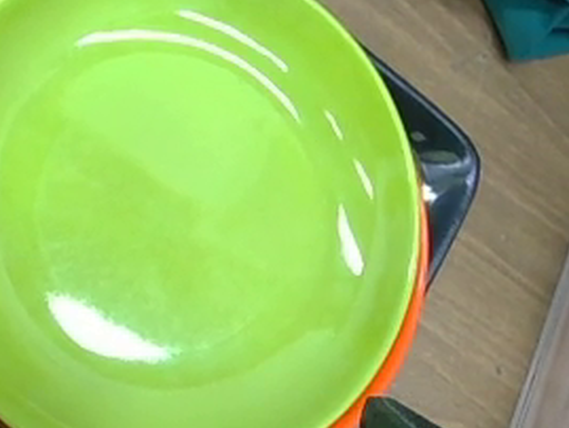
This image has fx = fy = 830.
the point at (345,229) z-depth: 0.260 m
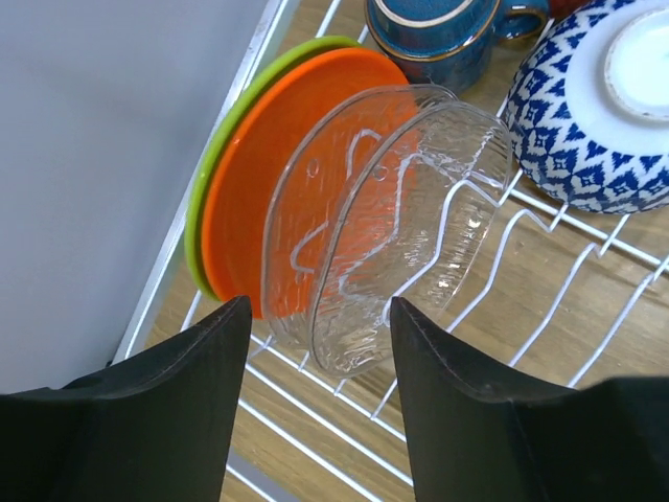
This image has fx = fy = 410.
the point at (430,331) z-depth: 0.108 m
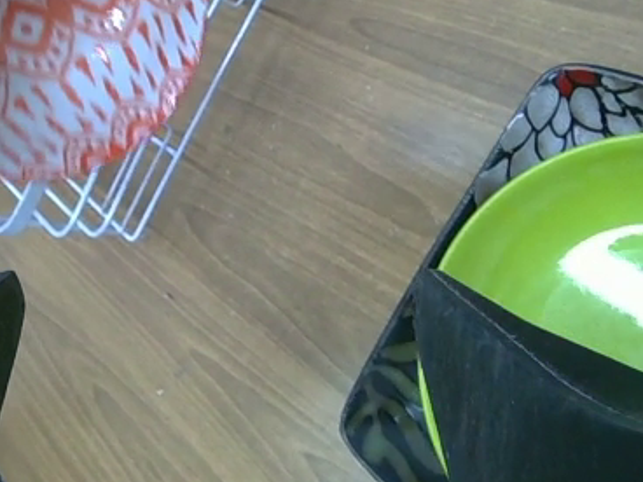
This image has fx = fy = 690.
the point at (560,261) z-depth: 0.255 m
